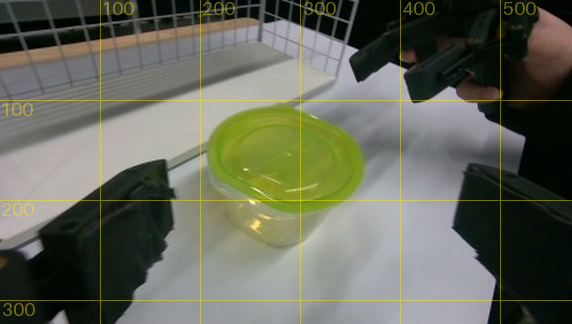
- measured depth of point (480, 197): 3.1 inches
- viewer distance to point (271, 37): 21.5 inches
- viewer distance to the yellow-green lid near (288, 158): 7.9 inches
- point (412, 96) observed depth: 8.0 inches
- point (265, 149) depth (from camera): 8.1 inches
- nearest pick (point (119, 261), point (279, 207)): point (119, 261)
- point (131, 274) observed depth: 2.7 inches
